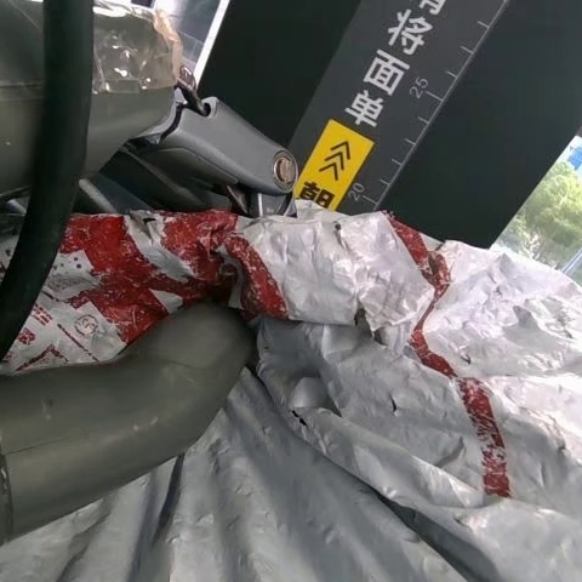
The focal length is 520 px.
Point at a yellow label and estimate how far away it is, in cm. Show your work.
Position in the image: (342, 148)
Edges: (311, 156), (353, 178)
Span in pixels = √((353 - 311)² + (178 - 156)²) = 47 px
Real span ≈ 2.1 cm
Depth = focal length × real span / span in pixels = 520 × 2.1 / 47 = 23.2 cm
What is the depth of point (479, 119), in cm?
20.4
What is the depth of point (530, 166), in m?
0.21
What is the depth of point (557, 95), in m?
0.19
